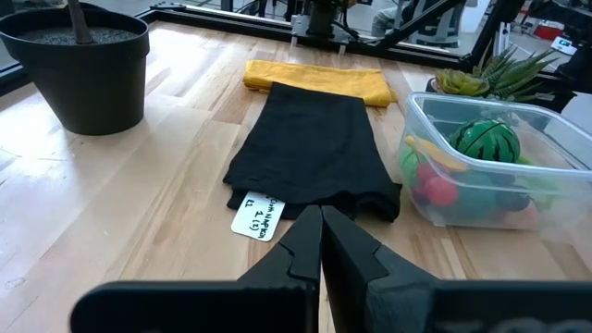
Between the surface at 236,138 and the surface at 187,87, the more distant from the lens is the surface at 187,87.
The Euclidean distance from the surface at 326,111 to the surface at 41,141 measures 12.4 inches.
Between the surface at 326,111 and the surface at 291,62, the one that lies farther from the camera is the surface at 291,62.
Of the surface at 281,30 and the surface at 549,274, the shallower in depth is the surface at 549,274.
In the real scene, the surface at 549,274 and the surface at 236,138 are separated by 12.8 inches, point to point.
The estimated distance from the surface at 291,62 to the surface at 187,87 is 8.8 inches.
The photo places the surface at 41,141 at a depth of 11.5 inches.
